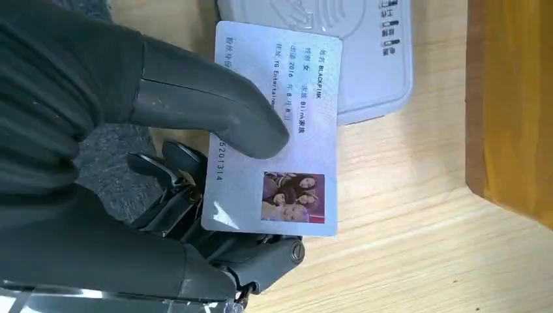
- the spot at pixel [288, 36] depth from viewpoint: 13.6cm.
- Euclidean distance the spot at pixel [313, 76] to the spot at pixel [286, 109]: 2.1cm.
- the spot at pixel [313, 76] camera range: 13.6cm.
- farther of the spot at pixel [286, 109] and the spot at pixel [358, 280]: The spot at pixel [358, 280].
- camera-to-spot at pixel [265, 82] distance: 13.3cm.
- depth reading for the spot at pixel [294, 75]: 13.5cm.
